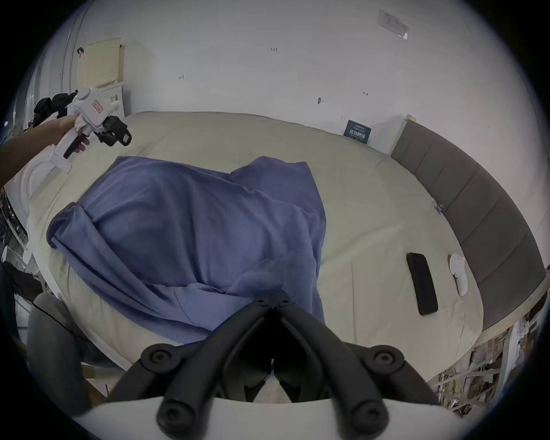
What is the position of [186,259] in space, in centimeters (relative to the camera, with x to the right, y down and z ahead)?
(-12.2, 5.4, 19.9)

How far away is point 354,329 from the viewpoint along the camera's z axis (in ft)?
0.600

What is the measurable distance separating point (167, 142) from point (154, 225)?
394 mm

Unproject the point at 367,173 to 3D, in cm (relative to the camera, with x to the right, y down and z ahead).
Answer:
(33.2, -16.9, 51.4)

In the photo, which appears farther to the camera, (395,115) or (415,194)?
(395,115)

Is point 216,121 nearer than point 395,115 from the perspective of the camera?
Yes

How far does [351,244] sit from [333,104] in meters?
0.962

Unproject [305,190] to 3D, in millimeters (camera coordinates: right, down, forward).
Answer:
(67, -65, 355)

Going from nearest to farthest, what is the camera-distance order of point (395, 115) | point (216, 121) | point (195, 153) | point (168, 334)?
point (168, 334)
point (195, 153)
point (216, 121)
point (395, 115)

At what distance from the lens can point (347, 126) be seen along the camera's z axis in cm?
89.4

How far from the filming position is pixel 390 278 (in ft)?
0.813

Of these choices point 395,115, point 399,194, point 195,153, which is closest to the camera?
point 195,153

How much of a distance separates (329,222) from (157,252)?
30.8cm

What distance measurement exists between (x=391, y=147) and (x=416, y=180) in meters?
0.471

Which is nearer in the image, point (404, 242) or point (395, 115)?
point (404, 242)

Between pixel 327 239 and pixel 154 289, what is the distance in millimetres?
282

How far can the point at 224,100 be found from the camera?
86.3 cm

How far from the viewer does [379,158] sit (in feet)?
2.318

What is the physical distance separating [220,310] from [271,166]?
0.332m

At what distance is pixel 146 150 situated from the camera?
39.8 centimetres

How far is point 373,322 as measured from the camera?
0.191m

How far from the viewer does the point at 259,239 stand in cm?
25.2

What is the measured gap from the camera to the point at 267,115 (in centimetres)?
92.1
